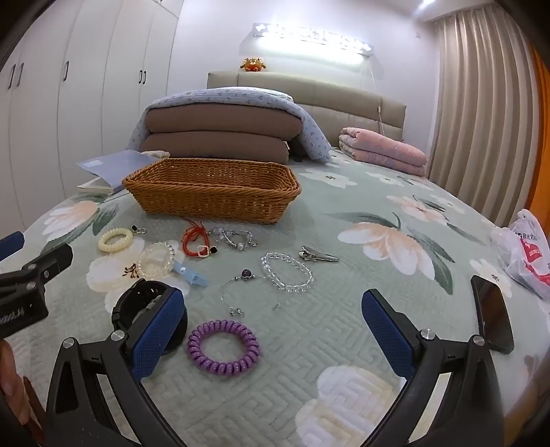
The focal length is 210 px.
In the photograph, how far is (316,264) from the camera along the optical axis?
25.4 cm

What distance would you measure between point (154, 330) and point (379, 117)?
213.4 cm

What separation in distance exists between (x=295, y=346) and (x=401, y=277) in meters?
0.18

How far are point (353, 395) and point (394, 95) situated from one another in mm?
2405

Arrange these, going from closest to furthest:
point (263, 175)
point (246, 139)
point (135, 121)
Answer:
point (263, 175) → point (246, 139) → point (135, 121)

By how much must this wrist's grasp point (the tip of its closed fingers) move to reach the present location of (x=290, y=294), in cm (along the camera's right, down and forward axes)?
(1.5, 2.9, 7.6)

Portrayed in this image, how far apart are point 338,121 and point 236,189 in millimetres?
1712

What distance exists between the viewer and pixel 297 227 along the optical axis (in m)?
0.34

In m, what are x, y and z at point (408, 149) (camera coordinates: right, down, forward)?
(0.937, -0.559, 1.178)

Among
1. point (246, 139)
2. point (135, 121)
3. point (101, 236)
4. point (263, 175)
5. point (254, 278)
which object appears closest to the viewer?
point (254, 278)

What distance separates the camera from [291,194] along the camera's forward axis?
28.6cm

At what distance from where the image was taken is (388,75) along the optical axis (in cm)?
148.6

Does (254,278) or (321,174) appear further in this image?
(321,174)

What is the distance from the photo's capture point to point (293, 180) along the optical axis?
13.17 inches

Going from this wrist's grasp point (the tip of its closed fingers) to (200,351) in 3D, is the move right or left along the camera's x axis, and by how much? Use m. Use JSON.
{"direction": "left", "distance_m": 0.056}

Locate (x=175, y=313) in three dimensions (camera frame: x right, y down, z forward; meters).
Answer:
(-0.050, 0.042, 0.092)

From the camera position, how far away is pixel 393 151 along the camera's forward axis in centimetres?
118.3

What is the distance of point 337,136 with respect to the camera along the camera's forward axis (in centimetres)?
165.1

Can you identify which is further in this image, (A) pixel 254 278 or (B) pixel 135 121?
(B) pixel 135 121

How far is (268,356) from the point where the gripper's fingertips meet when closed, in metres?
0.07

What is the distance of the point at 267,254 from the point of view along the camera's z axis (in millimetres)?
261

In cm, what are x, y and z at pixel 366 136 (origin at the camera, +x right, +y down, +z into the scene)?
(60.2, -60.2, 118.0)

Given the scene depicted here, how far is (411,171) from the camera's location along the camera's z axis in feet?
4.04

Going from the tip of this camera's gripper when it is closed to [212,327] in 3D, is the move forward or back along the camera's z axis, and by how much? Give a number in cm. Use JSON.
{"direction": "forward", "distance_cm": 2.6}

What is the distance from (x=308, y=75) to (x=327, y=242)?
196.4 cm

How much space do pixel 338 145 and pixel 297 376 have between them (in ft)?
6.07
